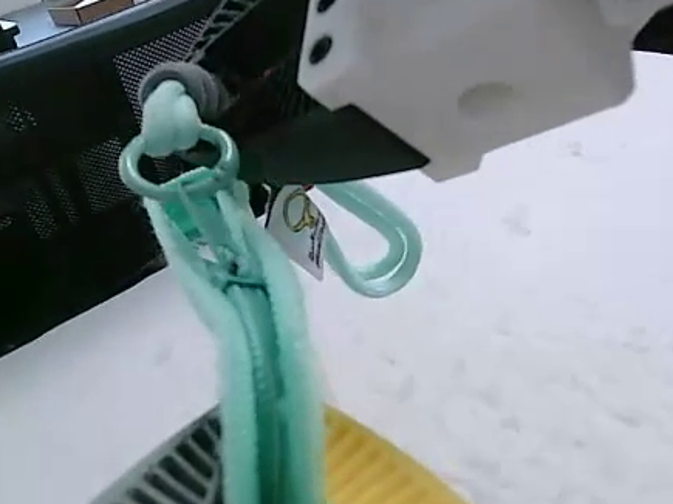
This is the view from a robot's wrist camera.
how far is pixel 36,101 from pixel 403,326 in real life about 34.1 cm
Is the teal pouch at 259,339 located more distant from the camera compared to pixel 40,158? no
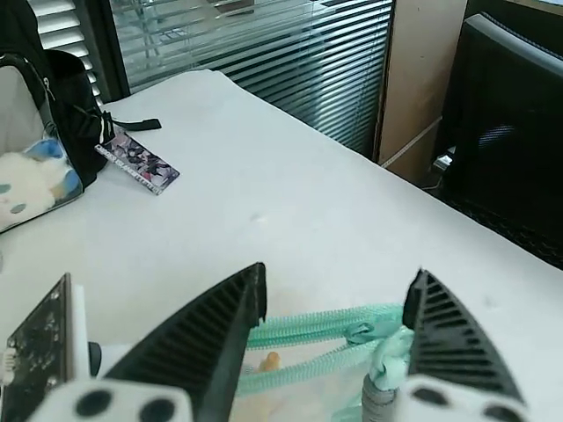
how far is the printed card at 139,160 from the black bag at 53,98 in real life about 12.2 cm
Is the printed card at 139,160 located more distant from the camera compared to the black bag at 53,98? yes
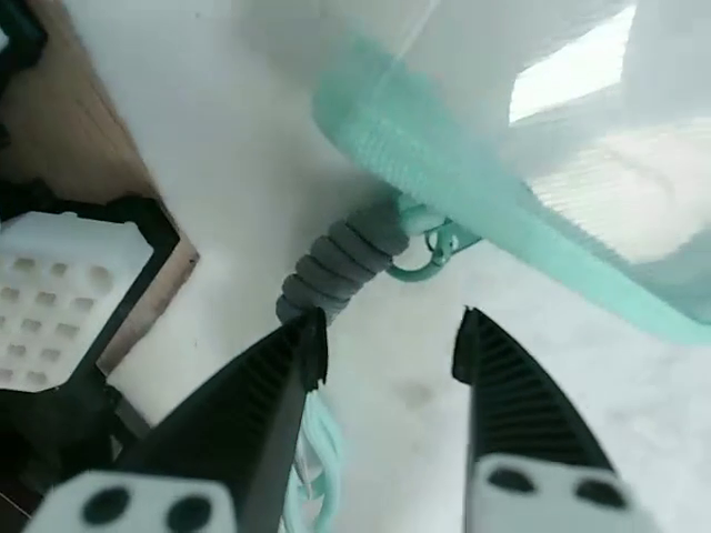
how far is pixel 261,270 from the brown board at 66,166 in real life about 5.6 cm
Is pixel 342,442 located more distant from the camera compared to the brown board at 66,166? yes
